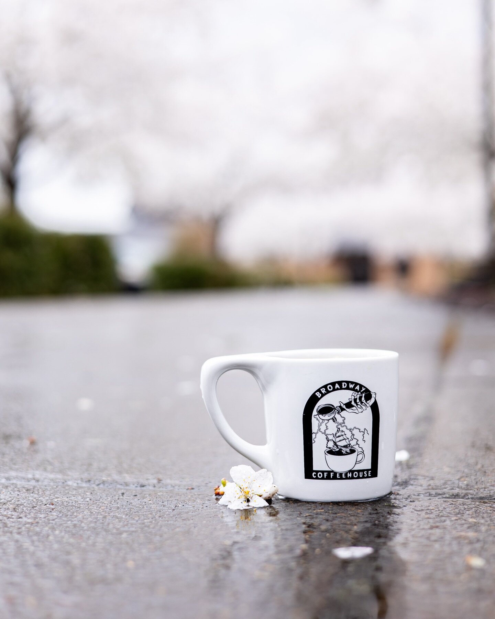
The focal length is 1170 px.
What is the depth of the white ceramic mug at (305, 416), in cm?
70.2
